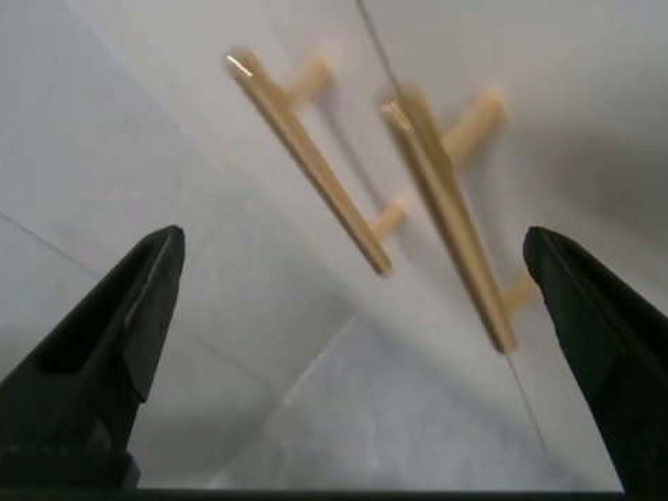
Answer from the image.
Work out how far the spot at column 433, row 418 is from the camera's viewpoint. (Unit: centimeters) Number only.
76.6
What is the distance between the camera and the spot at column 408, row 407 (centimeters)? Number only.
79.2
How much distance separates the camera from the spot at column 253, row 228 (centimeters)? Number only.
71.7
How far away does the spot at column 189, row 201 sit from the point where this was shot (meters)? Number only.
0.638
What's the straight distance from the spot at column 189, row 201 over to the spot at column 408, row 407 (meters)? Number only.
0.500
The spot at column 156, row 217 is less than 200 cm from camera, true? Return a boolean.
True
